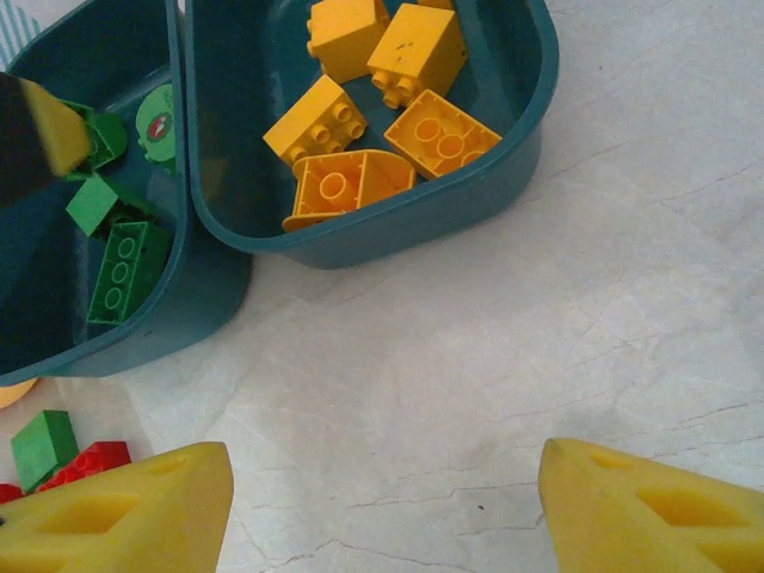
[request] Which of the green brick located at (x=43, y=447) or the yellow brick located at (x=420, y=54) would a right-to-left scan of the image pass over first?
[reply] the yellow brick
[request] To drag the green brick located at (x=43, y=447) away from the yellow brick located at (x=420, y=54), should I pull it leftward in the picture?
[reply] yes
